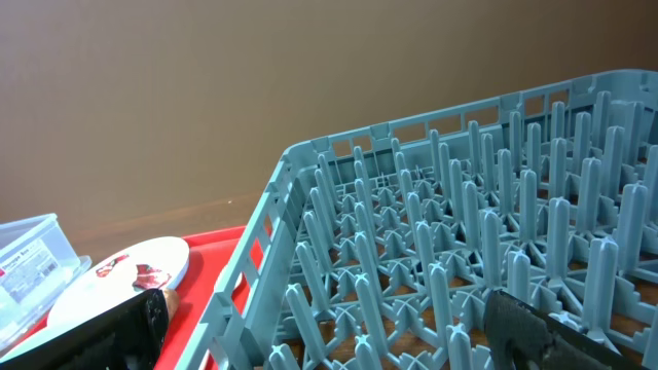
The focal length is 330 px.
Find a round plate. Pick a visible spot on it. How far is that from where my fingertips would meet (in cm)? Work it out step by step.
Where the fingertips would meet: pixel (325, 306), depth: about 9.5 cm
Round plate: pixel (147, 266), depth: about 46.7 cm
Ahead = object depth - fingertip depth = 46.7 - 9.5 = 37.2 cm
Right of the fingertips: about -25.1 cm
Down from the fingertips: about 8.1 cm
Straight-line distance = sqrt(ahead^2 + right^2 + down^2) = sqrt(37.2^2 + (-25.1)^2 + 8.1^2) = 45.6 cm
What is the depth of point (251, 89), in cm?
58.0
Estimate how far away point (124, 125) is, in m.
0.619
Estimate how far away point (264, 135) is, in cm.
61.5
